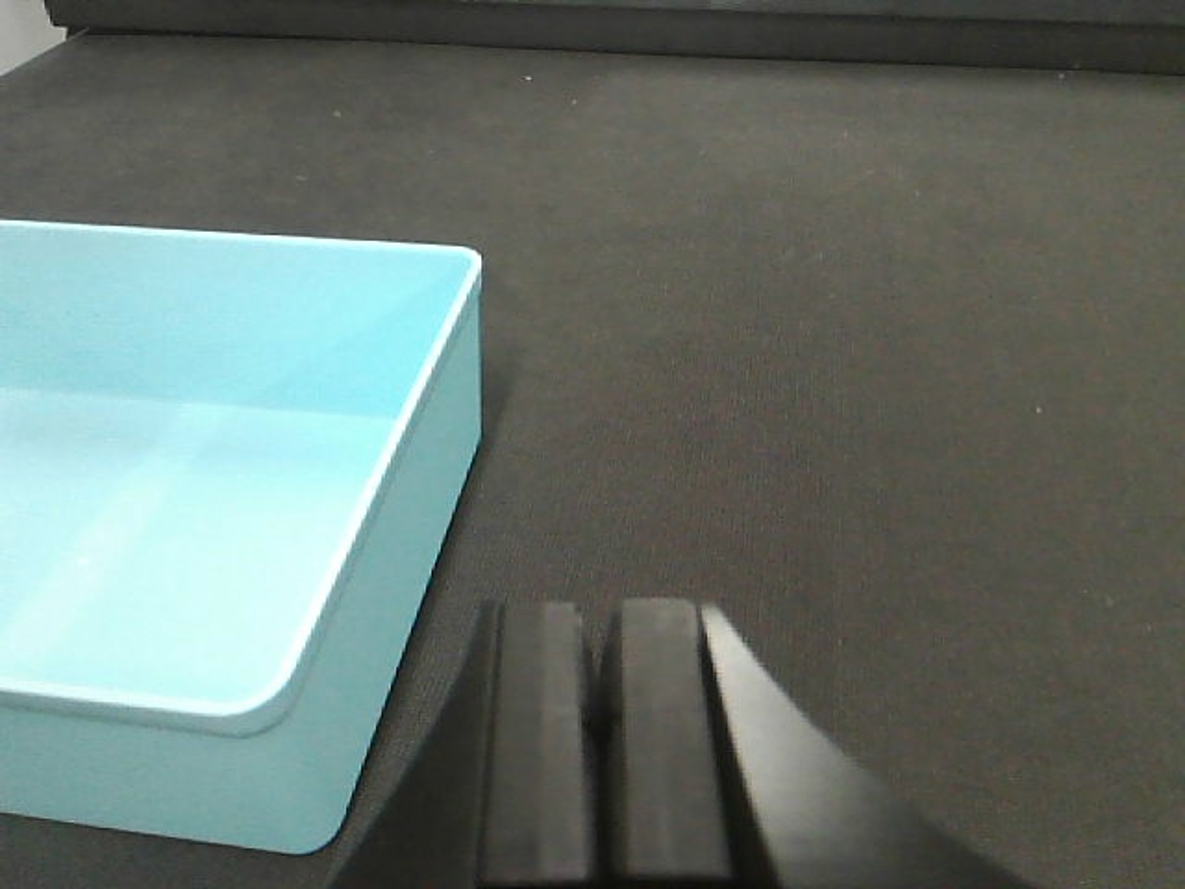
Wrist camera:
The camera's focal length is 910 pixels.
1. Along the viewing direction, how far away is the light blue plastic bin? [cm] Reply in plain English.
About 44.2cm.
